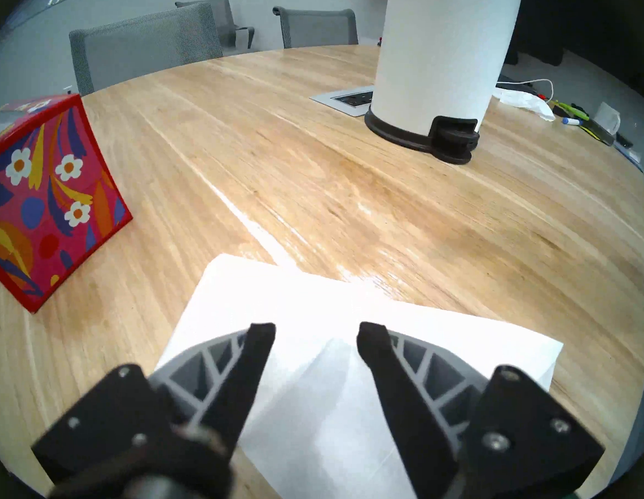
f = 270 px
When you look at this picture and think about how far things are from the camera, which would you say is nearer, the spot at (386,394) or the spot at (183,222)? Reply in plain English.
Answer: Between the spot at (386,394) and the spot at (183,222), the lens is nearest to the spot at (386,394).
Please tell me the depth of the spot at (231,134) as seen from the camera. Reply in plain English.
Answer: By my estimate, the spot at (231,134) is 0.359 m from the camera.
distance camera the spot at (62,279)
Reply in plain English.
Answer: Along the camera's viewing axis, the spot at (62,279) is 0.177 m out.
